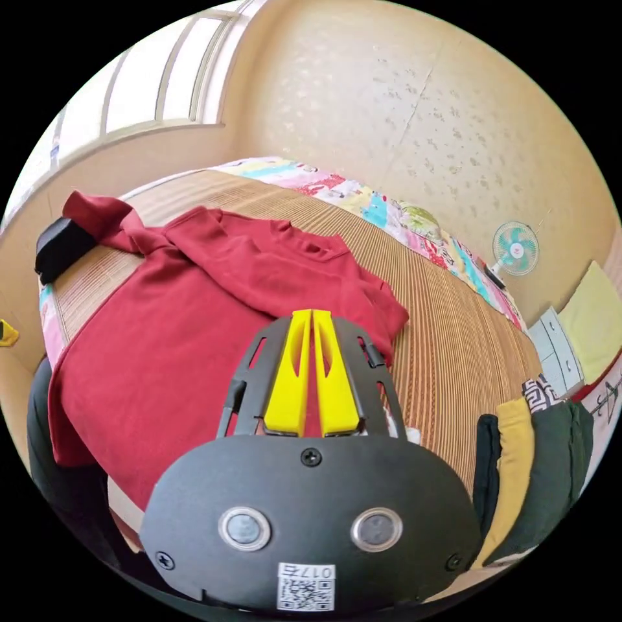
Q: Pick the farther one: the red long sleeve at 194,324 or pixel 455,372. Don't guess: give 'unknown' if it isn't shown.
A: Pixel 455,372
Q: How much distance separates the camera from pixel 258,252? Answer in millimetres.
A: 359 mm
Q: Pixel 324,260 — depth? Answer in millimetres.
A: 424 mm
